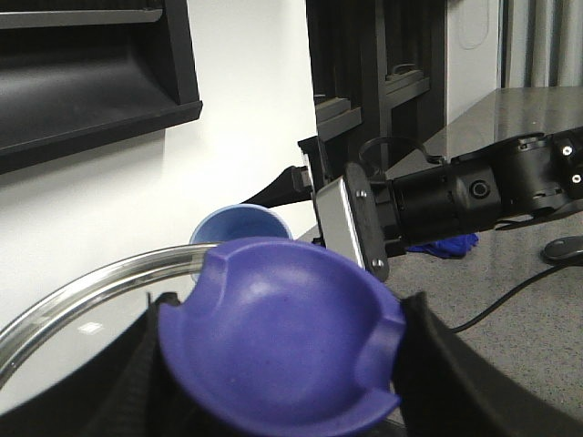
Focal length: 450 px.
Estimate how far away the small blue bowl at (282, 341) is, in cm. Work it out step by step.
True size ~ 5.8 cm
Edge pixels: (159, 327), (397, 347)
Size in the image = sqrt((397 - 159)**2 + (347 - 327)**2) = 239 px
Depth = focal length * true size / size in the image = 450 * 5.8 / 239 = 10.9 cm
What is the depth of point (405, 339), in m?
0.11
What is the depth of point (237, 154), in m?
0.73
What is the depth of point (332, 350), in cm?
11.6
